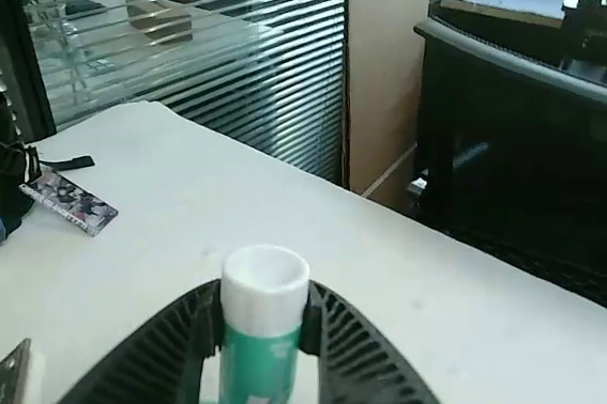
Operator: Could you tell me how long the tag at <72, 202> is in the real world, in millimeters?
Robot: Roughly 97 mm.
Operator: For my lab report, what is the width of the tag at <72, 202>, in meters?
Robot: 0.039 m wide.
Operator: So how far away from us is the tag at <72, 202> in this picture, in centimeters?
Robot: Maybe 55.6 cm.
